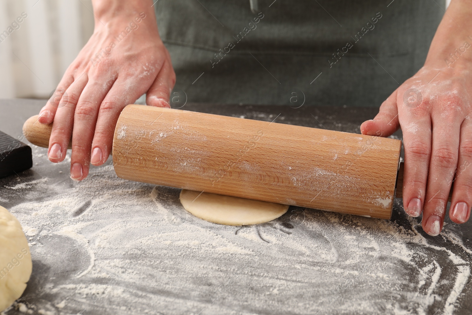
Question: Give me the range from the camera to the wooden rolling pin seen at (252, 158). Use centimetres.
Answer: It's about 45.4 centimetres away.

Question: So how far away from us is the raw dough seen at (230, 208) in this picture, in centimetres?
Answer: Depth: 47.5 centimetres.

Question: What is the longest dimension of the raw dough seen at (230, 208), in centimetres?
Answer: I make the raw dough seen at (230, 208) about 8.8 centimetres.

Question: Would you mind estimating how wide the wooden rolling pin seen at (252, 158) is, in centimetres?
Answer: 6.0 centimetres or so.

